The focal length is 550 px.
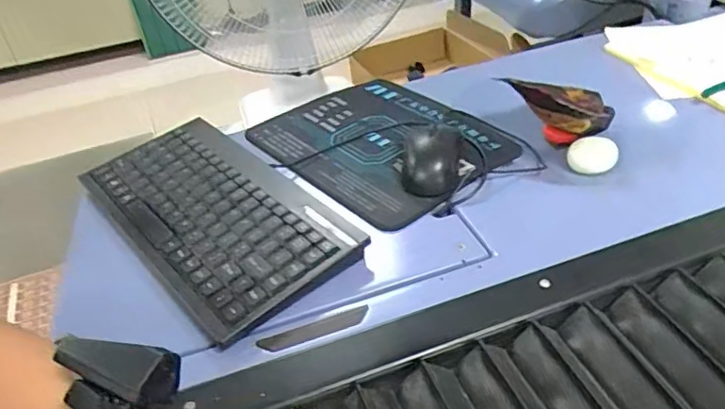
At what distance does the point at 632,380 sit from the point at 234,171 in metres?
0.382

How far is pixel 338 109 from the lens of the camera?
671 mm

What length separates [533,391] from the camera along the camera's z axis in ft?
1.239

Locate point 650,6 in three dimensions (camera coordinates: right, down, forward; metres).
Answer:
(0.440, -0.303, 0.841)

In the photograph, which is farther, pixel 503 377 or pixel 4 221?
pixel 4 221

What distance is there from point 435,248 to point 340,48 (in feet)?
2.248

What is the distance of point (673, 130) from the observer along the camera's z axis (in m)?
0.559

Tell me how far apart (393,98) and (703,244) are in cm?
37.3

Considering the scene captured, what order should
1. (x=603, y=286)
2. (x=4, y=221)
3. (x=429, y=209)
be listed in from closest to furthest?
(x=603, y=286), (x=429, y=209), (x=4, y=221)

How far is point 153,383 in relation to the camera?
302mm

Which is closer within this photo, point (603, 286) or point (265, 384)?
point (265, 384)

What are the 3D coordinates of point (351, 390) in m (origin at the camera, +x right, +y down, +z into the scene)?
(-0.007, 0.127, 0.376)

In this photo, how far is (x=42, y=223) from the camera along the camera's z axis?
1.011 meters

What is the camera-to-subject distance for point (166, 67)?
2679 millimetres

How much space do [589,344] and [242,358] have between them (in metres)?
0.253

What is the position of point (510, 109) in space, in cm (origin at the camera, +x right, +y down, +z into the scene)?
(19.2, -12.3, 71.3)

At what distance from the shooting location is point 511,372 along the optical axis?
15.27 inches

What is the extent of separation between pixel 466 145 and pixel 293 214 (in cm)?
19.5

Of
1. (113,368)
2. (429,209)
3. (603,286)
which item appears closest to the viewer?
(113,368)

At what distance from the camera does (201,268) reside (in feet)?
1.454

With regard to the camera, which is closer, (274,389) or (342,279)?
(274,389)

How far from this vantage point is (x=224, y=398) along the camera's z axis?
14.69 inches
